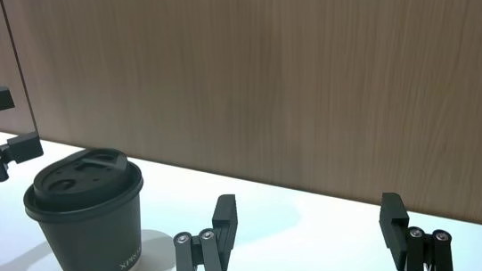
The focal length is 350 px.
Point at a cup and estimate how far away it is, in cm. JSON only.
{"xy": [84, 203], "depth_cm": 26.6}
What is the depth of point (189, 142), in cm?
49.7
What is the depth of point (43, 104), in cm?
57.1
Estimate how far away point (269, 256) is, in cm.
35.0
